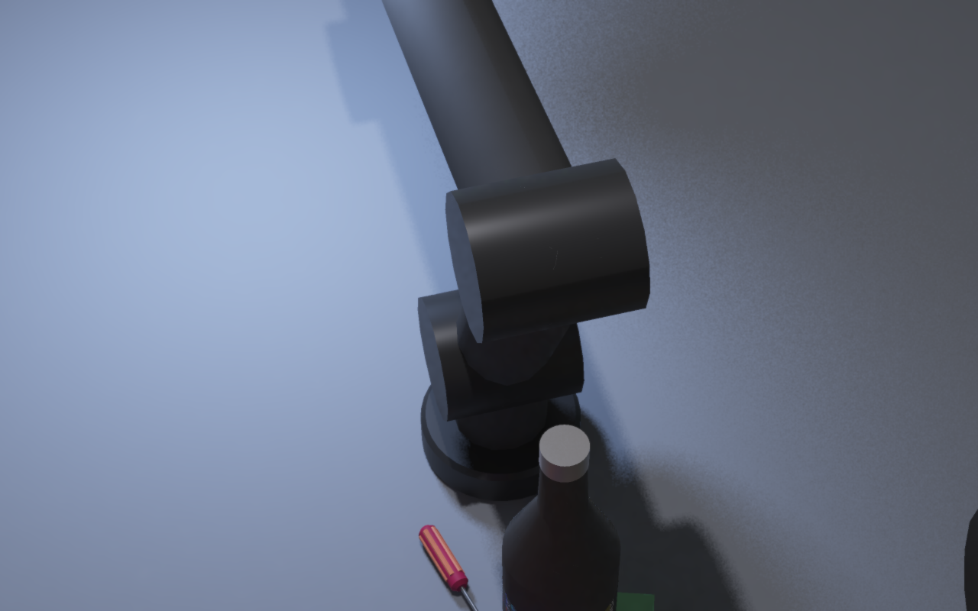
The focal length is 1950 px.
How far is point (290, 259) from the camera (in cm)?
164.2
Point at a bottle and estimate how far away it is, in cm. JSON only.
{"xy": [561, 537], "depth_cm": 120.0}
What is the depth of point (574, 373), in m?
1.405
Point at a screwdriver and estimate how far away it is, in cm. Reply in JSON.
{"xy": [445, 560], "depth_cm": 143.8}
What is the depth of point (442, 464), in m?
1.478
